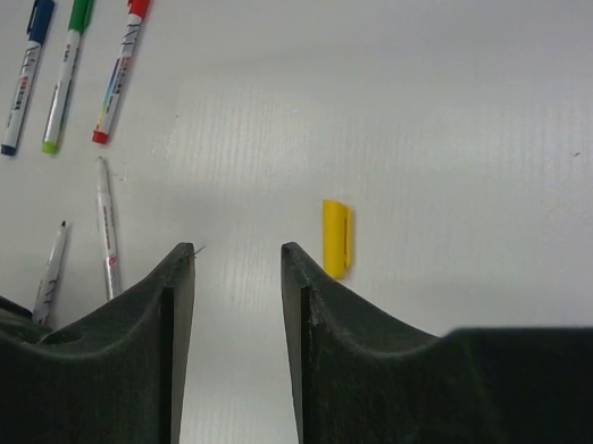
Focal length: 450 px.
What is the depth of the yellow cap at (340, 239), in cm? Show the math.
Actual size ≈ 1.6 cm
Opposite edges: (322, 239), (352, 239)
Size in the image = 352 - 322 = 30 px
Distance from the camera = focal length × actual size / size in the image = 450 × 1.6 / 30 = 24.0 cm
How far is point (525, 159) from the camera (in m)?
0.21
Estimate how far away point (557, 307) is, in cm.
19.3
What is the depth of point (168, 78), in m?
0.31
